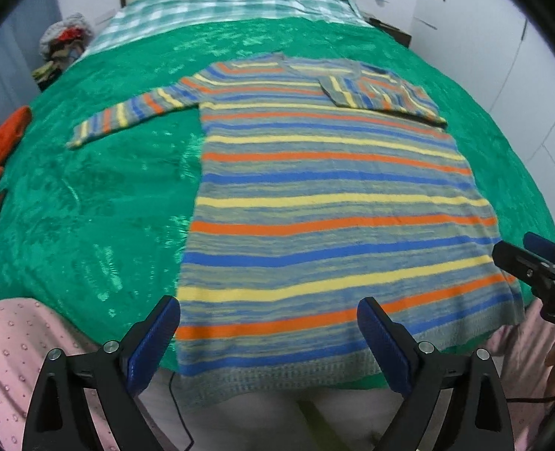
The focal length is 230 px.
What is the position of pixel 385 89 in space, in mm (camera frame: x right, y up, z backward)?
(199, 249, -330)

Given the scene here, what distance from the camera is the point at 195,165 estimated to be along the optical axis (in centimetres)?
21.9

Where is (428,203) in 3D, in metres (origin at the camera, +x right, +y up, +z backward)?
(0.159, 0.024, -0.203)

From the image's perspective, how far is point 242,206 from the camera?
191 mm

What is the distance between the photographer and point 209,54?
1.320 feet

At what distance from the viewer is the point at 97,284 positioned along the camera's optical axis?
0.498 feet

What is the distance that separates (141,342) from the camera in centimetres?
6.7

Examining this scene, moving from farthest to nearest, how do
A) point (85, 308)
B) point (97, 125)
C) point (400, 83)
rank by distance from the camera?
point (400, 83) → point (97, 125) → point (85, 308)

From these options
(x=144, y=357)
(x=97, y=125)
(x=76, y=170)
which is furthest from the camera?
(x=97, y=125)

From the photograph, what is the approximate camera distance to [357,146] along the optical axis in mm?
239

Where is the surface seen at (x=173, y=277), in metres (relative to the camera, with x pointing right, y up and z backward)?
(-0.081, -0.040, -0.162)

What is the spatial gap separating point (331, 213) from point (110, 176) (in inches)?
9.70

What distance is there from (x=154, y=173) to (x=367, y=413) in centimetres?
29.2

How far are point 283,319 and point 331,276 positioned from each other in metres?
0.048

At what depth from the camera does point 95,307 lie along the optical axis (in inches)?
5.63

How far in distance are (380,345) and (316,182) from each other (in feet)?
0.510

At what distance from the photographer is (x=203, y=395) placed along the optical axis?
0.393 feet

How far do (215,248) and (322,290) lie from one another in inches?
3.41

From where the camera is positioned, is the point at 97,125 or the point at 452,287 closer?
the point at 452,287

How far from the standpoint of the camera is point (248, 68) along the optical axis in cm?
34.3

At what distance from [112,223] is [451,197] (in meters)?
0.367

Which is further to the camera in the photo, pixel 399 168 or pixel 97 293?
pixel 399 168
